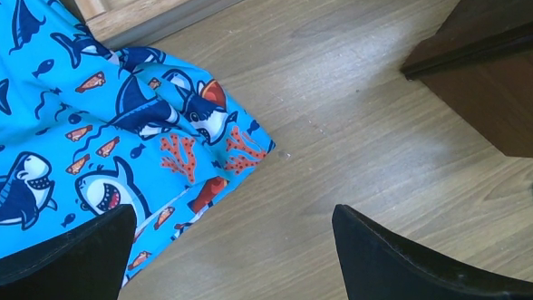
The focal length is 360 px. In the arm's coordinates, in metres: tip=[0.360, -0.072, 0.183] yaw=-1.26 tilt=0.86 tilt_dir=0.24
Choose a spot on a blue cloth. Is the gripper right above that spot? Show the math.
Blue cloth: at (64, 110)
Where the gripper would land: (226, 188)
Gap right in the picture: about -0.127 m
Gap up in the picture: about 0.064 m
Picture right, in the arm's axes = (cos(yaw), sin(yaw)) = (cos(-1.26), sin(-1.26)) = (0.306, -0.952)
Picture up, in the arm's axes = (-sin(yaw), cos(yaw)) = (0.952, 0.306)
Move = gap right * picture right + gap up * picture up = -0.127 * (0.306, -0.952) + 0.064 * (0.952, 0.306) = (0.022, 0.140) m
New position = tip + move = (0.360, -0.072) + (0.022, 0.140) = (0.382, 0.068) m
Distance to move = sqrt(0.022^2 + 0.140^2) = 0.142 m
Lined up (within 0.02 m)? 0.142 >= 0.02, so no
